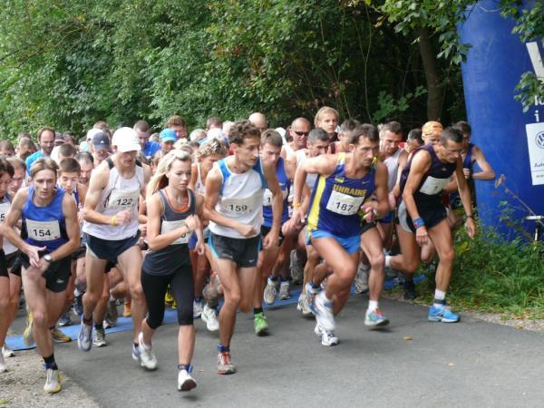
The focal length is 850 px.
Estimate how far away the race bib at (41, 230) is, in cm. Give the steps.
Edges: (26, 229), (60, 231)
Real size ≈ 26.7 cm
Apparent size = sqrt((60 - 26)^2 + (231 - 229)^2) = 34 px
Depth = focal length * real size / apparent size = 850 * 26.7 / 34 = 667.5 cm
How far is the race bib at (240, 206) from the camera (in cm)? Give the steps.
Edges: (223, 205), (255, 203)
Real size ≈ 26.8 cm
Apparent size = sqrt((255 - 223)^2 + (205 - 203)^2) = 32 px
Depth = focal length * real size / apparent size = 850 * 26.8 / 32 = 711.9 cm
